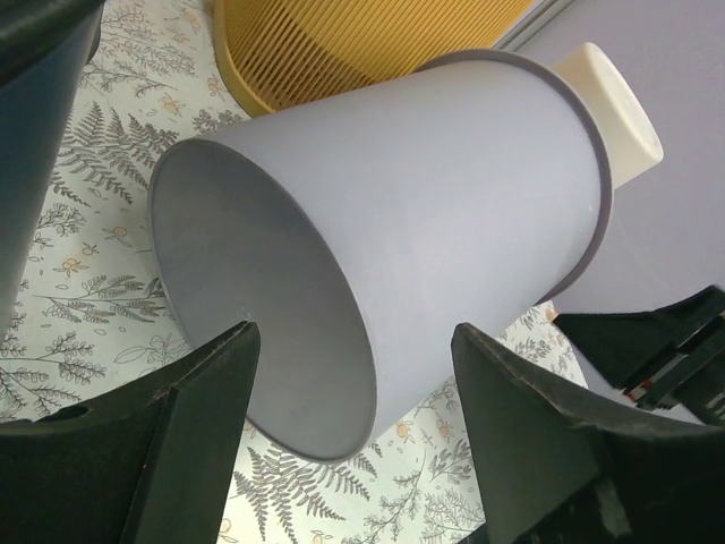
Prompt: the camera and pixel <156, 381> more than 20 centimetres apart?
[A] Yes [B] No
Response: [B] No

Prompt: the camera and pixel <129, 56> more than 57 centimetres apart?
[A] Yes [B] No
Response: [B] No

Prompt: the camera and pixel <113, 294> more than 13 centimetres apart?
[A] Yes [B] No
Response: [A] Yes

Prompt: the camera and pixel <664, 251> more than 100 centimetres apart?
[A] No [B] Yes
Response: [A] No

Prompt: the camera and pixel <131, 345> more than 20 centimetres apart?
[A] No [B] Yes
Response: [B] Yes

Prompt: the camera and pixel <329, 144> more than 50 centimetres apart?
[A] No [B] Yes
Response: [A] No

